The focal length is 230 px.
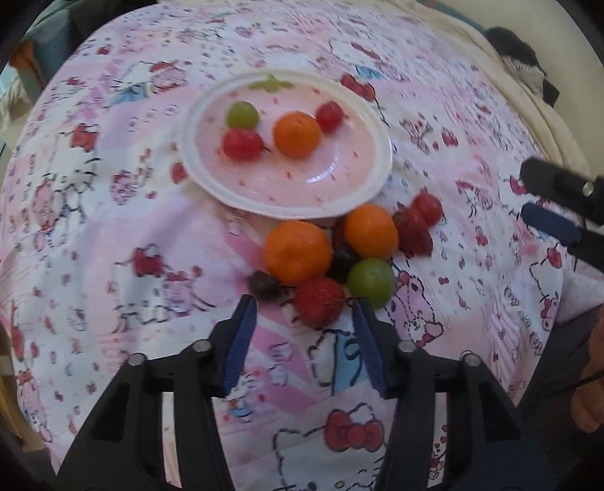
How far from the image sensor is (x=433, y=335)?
0.481ft

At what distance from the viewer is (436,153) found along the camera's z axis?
0.786 feet

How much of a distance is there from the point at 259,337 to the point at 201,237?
78mm

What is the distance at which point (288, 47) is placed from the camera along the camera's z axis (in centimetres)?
26.6

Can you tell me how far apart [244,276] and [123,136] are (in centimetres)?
18.8

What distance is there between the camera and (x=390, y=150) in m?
0.20

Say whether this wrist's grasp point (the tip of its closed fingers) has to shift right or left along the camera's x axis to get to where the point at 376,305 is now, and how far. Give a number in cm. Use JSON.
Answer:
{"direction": "right", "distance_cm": 4.6}

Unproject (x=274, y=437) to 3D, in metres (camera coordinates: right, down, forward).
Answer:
(-0.016, 0.109, 0.096)

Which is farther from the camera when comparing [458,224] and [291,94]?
[291,94]

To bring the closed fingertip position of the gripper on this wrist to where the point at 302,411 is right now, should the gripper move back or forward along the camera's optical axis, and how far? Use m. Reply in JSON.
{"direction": "back", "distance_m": 0.023}

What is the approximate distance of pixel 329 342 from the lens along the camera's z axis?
0.434 feet

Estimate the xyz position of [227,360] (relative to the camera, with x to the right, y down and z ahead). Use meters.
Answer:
(-0.025, 0.039, 0.066)

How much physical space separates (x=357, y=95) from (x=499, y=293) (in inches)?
10.93

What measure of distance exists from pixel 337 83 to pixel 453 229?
0.672 feet

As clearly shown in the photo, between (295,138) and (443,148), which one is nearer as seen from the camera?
(295,138)

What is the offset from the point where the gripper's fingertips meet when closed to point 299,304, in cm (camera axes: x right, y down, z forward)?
(-0.2, 0.1, 0.1)

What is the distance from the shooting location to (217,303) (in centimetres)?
14.2

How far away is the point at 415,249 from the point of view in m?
0.17

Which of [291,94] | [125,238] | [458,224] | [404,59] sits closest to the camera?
[125,238]

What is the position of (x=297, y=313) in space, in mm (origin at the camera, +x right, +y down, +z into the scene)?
(-3, 42, 134)

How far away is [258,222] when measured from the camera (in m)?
0.17

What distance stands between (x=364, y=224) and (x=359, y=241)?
1.2 centimetres

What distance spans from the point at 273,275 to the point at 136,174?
0.16m

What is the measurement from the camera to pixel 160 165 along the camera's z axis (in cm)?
16.7

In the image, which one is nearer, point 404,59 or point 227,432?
point 227,432

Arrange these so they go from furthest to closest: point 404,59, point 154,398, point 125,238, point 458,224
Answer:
point 404,59, point 458,224, point 125,238, point 154,398

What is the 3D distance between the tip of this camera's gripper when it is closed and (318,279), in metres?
0.02
